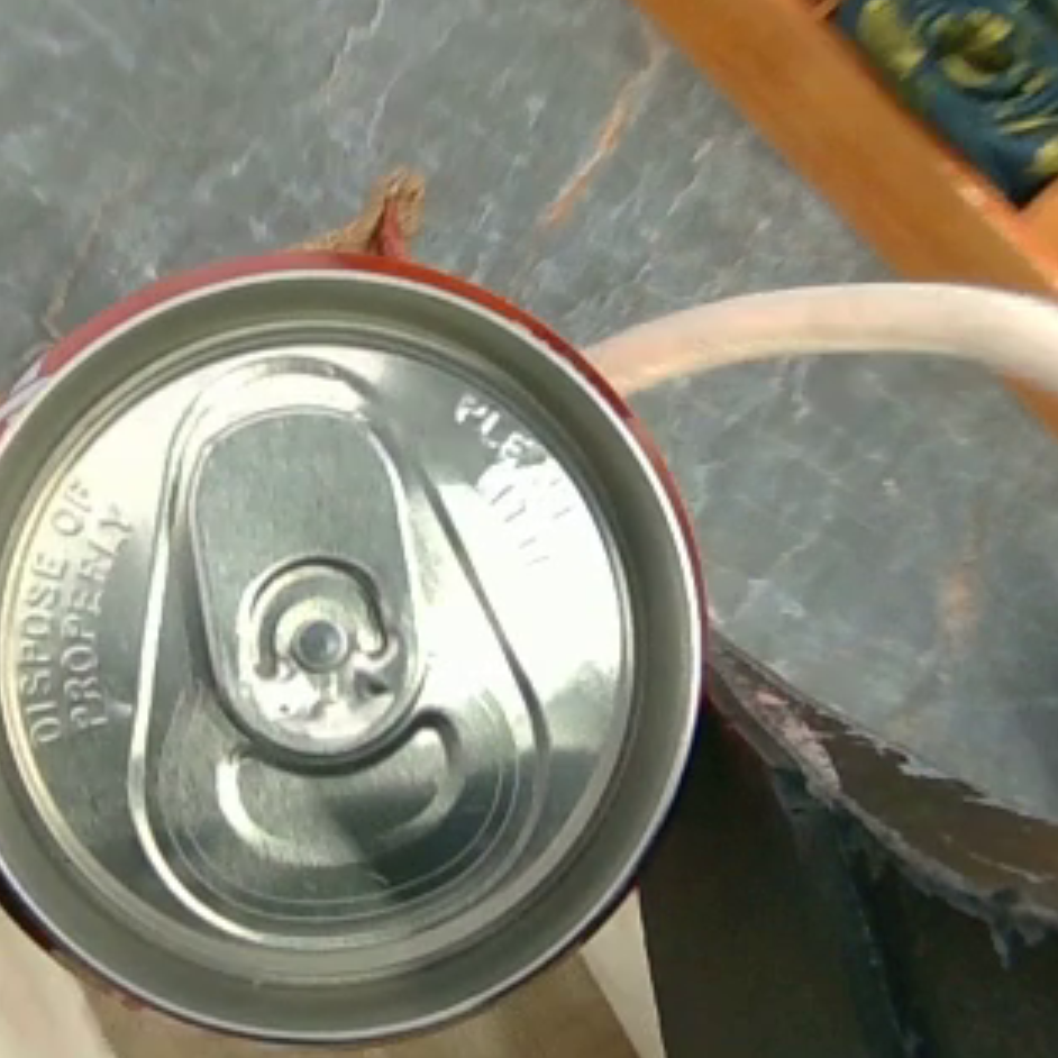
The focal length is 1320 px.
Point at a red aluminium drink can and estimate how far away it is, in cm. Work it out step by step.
Location: (311, 611)
Opposite edges: (180, 276), (456, 1015)
Apparent size = √((456 - 180)² + (1015 - 276)²) = 789 px
Actual size ≈ 5.6 cm
Distance = focal length · actual size / apparent size = 1320 · 5.6 / 789 = 9.4 cm
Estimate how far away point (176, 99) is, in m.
0.402
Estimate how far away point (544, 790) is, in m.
0.095
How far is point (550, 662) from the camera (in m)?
0.096
